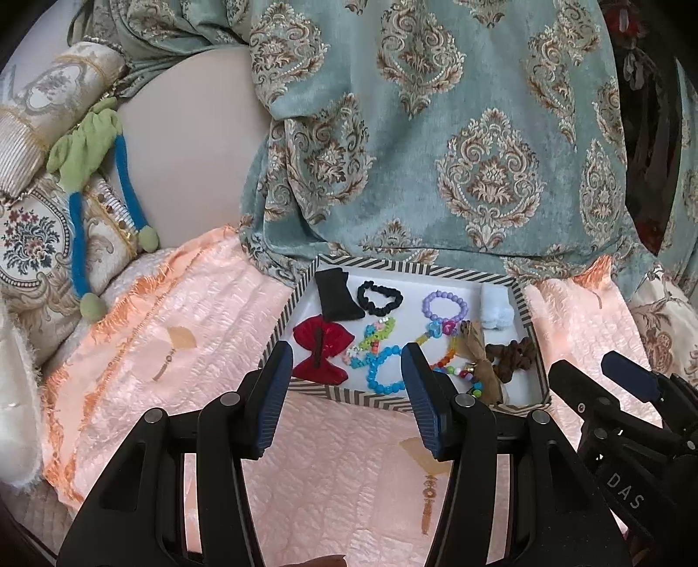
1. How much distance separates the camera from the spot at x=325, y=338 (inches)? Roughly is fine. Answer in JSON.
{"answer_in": 13}
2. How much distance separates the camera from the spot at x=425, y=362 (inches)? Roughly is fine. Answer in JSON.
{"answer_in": 4}
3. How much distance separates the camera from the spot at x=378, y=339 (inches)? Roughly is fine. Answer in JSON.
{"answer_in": 13}
